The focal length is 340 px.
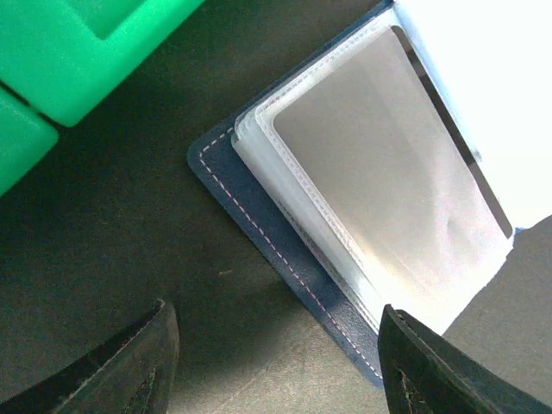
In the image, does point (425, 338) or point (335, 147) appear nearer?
point (425, 338)

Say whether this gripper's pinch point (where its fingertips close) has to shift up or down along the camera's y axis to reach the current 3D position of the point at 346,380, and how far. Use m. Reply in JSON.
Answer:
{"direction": "down", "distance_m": 0.027}

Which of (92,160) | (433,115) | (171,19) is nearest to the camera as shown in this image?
(171,19)

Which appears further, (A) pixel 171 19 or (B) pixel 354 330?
(B) pixel 354 330

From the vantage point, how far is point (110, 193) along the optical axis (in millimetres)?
92

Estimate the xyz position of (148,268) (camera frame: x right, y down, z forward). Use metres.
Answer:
(-0.036, 0.017, 0.096)

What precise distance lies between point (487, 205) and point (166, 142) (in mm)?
110

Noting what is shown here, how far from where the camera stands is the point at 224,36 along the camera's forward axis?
100mm

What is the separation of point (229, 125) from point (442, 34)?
2.74 inches

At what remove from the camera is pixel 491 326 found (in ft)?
0.454

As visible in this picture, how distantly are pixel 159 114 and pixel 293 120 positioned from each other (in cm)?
3.8

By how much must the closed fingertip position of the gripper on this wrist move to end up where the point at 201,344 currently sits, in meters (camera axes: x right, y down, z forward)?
(-0.023, 0.007, 0.006)

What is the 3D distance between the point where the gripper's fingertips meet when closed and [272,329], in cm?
1.4

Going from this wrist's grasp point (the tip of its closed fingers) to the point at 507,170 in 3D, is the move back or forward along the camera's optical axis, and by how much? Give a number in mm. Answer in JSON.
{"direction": "forward", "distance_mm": 21}

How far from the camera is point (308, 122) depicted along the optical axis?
0.316 feet

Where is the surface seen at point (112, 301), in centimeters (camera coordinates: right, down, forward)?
(-4.5, 2.5, 9.3)

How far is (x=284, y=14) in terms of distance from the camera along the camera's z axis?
105 mm

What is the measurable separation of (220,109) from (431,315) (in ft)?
0.318

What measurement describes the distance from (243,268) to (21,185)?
0.063 m

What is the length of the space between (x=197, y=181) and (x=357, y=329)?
0.243 feet

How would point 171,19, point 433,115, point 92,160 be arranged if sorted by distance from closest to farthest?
point 171,19
point 92,160
point 433,115

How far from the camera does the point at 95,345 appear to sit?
9.2 centimetres

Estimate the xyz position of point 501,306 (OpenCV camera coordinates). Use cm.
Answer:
(9.4, 4.0, 14.0)

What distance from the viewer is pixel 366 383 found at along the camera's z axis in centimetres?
12.0

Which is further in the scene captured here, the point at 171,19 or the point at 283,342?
the point at 283,342

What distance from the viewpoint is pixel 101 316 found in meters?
0.092

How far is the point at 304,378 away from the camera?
0.112m
